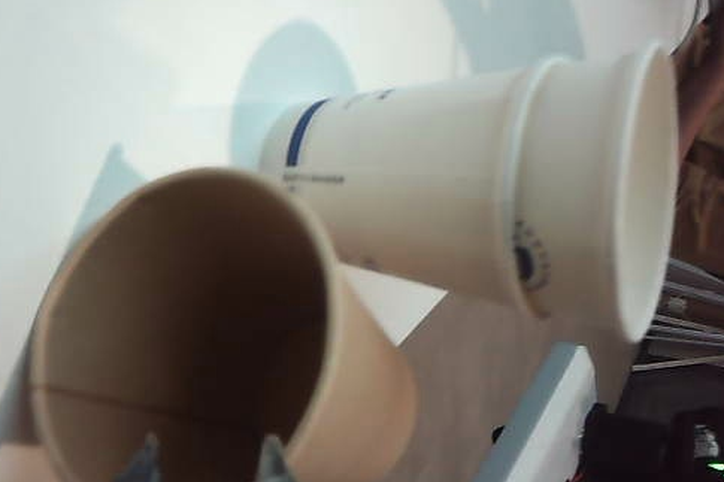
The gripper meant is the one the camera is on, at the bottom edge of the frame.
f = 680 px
Prompt: For alignment with the white cups seen at (490, 191), how should the TCP move sideways and vertically in the tool frame?
[1] left: 2.4 in, up: 0.0 in
[2] right: 2.4 in, up: 0.0 in
Response: 2

